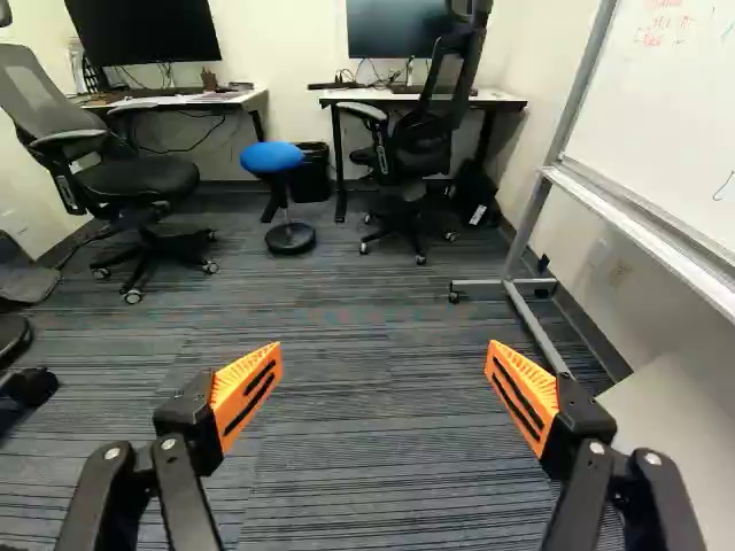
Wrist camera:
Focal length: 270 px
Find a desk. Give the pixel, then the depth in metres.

(495, 101), 1.63 metres

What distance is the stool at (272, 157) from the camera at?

around 1.34 metres

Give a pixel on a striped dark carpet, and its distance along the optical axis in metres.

(368, 425), 0.96 metres

